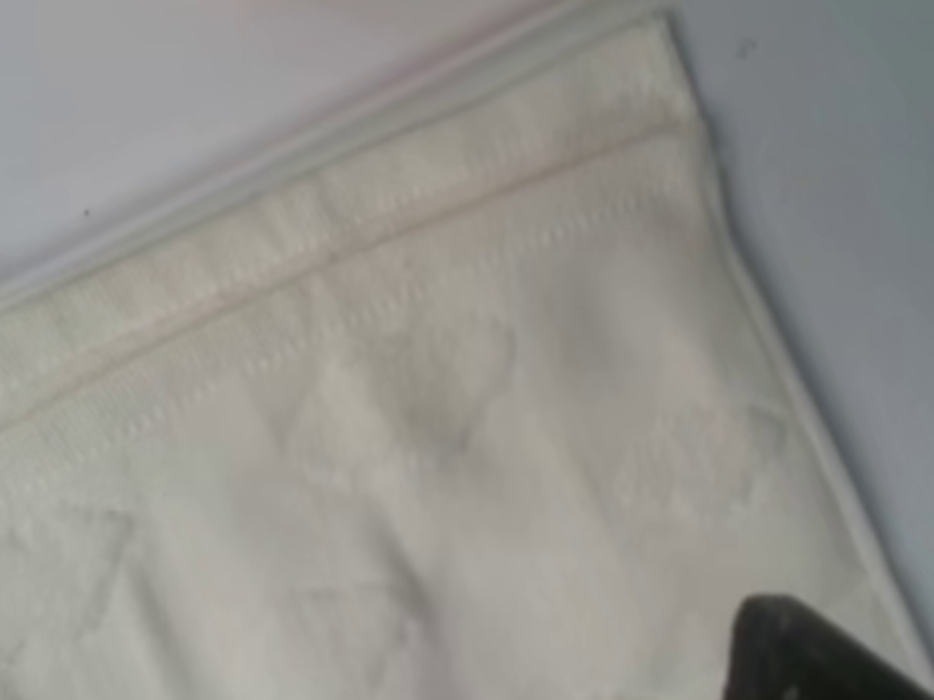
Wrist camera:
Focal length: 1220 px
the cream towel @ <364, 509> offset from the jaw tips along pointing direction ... 11.9cm
